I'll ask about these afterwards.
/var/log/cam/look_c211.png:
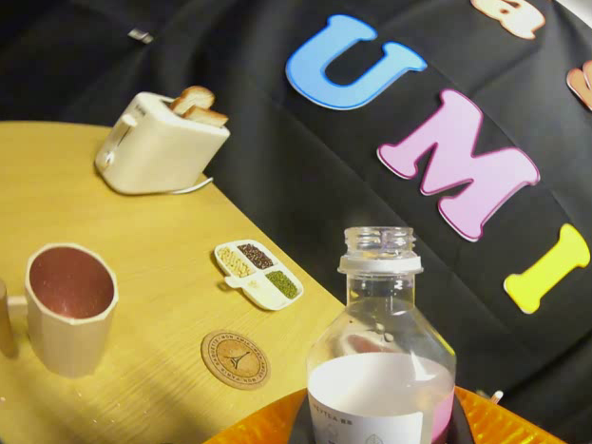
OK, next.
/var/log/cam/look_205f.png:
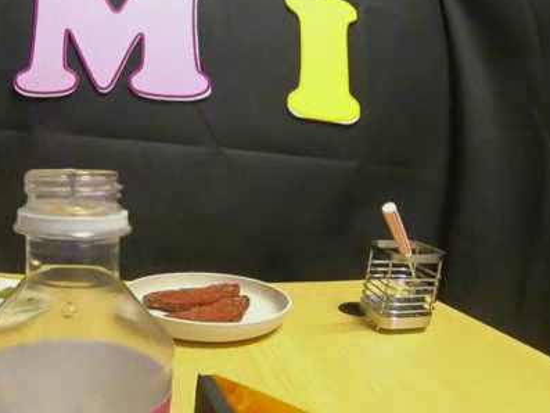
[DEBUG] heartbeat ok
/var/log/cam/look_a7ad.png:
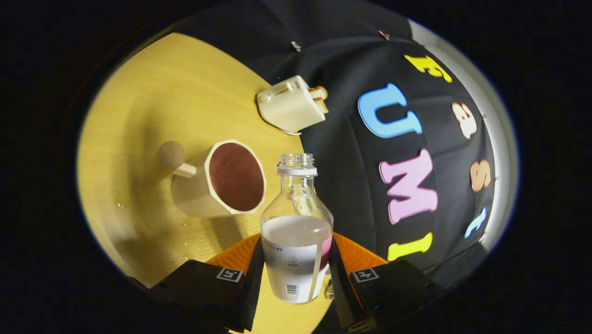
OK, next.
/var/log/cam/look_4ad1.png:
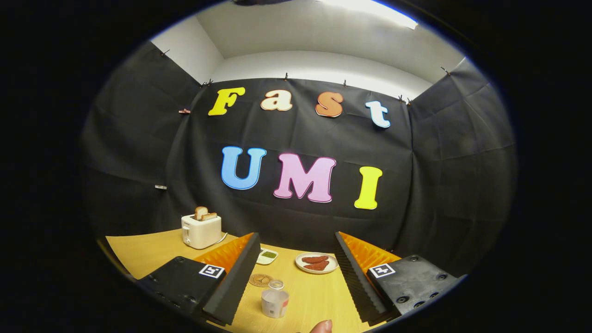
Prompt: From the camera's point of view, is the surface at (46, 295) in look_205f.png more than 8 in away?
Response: no

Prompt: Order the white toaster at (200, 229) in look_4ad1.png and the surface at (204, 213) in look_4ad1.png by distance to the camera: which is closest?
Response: The nearer one is the white toaster at (200, 229) in look_4ad1.png.

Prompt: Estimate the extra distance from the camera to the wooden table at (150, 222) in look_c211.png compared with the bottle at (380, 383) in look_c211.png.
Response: It's 16.2 in farther away.

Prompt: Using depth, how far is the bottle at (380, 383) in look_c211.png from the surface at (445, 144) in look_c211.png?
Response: About 28.9 in, straight-line.

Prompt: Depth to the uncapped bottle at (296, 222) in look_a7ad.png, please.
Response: Somewhere near 3.9 in.

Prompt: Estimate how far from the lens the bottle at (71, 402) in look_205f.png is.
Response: Its depth is about 3.9 in.

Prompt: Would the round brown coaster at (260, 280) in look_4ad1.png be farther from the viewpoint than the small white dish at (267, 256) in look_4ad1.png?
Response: no

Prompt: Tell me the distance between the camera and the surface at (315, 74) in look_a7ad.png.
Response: Maybe 29.7 in.

